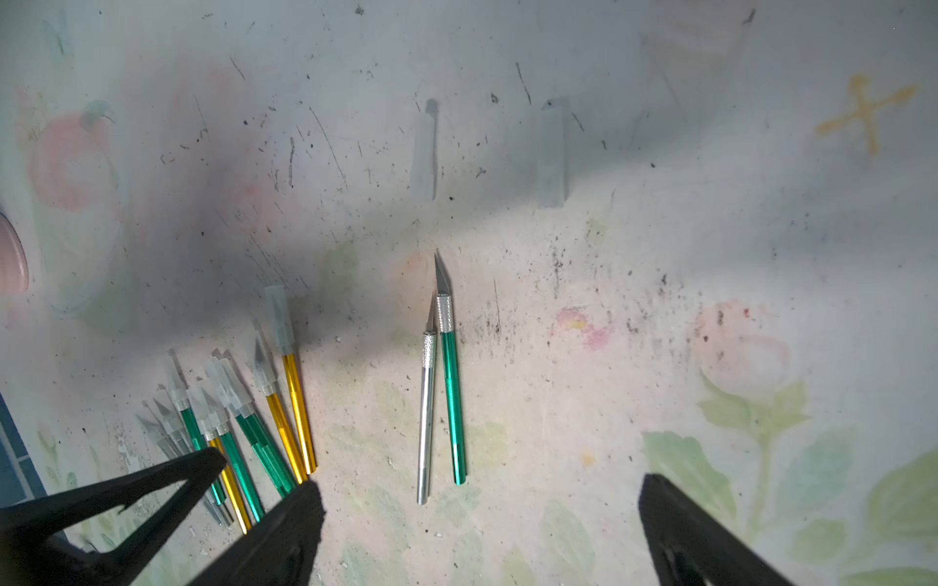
Question: Without any mirroring error, which side of the gripper does the translucent cap @ (275, 291) show up on in the camera image, right or left?
Answer: left

Question: In a nearest-first ordering of the drawn yellow cross and the translucent cap @ (275, 291) by distance from the camera, would placing the translucent cap @ (275, 291) second be wrong or correct?
Answer: correct

Question: If a bug swapped left and right in a detector, which object would it wrongly call the left one, the drawn yellow cross or the translucent cap @ (275, 291)?
Answer: the drawn yellow cross

Question: After a horizontal flip of this frame, like a selfie preview, where would the drawn yellow cross appear: right or left?
Answer: left

Question: If depth keying removed only the more distant of the translucent cap @ (275, 291) and the drawn yellow cross, would the drawn yellow cross stay in the picture?
Answer: yes

